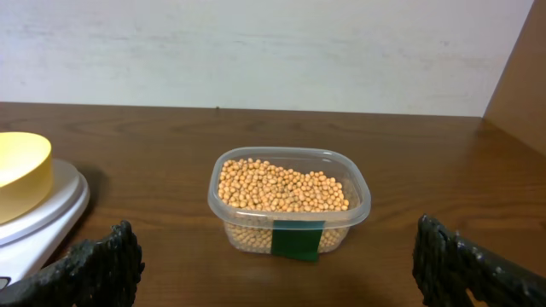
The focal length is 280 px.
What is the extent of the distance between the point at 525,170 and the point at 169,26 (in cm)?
67.7

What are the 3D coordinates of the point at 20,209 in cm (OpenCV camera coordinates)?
(-23.3, 5.3, 25.5)

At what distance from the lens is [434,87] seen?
2.027 ft

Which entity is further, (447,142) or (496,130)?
(496,130)

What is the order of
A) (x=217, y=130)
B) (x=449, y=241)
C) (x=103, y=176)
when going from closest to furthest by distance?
(x=449, y=241)
(x=103, y=176)
(x=217, y=130)

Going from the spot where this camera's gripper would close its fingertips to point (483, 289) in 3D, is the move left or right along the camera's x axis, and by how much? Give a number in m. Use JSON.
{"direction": "right", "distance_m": 0.047}

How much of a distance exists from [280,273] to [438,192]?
0.884 ft

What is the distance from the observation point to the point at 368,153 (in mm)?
481

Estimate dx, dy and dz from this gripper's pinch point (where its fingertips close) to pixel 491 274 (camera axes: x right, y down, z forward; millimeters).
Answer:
(49, -8, -34)

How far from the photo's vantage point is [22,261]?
9.57 inches

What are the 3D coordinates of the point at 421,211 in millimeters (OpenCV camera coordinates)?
(197, 77, 359)

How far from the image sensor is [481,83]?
62.1 centimetres

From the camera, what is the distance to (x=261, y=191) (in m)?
0.285

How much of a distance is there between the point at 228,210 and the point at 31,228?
0.192 meters

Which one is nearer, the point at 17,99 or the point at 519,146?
the point at 519,146

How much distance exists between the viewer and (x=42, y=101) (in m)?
0.573

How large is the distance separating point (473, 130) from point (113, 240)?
0.697 m

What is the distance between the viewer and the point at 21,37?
20.12 inches

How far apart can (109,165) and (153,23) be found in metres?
0.284

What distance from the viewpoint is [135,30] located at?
51.9 cm

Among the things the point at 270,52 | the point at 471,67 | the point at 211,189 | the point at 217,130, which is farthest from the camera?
the point at 471,67

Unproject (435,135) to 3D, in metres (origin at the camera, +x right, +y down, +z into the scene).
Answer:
(0.335, -0.034, 0.559)

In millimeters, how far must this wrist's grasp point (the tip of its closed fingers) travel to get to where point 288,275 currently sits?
196

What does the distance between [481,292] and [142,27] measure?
0.601 meters

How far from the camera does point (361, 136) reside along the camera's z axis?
538 mm

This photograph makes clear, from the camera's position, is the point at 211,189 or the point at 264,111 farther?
the point at 264,111

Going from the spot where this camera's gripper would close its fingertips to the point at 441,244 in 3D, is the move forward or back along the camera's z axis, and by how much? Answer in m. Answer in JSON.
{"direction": "back", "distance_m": 0.017}
